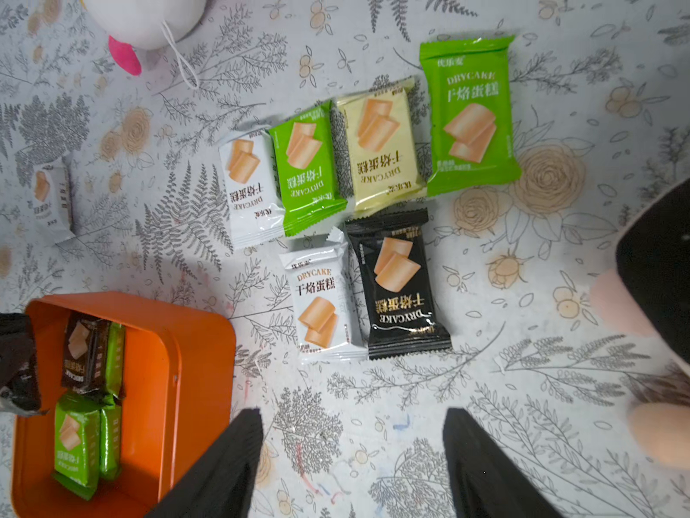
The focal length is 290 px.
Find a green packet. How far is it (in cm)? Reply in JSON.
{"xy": [467, 65], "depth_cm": 17.0}
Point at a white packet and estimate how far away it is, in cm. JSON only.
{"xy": [326, 322], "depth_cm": 20.1}
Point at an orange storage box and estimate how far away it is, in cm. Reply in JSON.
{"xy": [180, 346], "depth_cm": 19.9}
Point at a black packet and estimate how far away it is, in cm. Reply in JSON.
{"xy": [406, 330], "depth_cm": 18.3}
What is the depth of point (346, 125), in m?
0.198
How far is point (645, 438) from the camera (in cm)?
14.0
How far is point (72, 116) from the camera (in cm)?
33.1
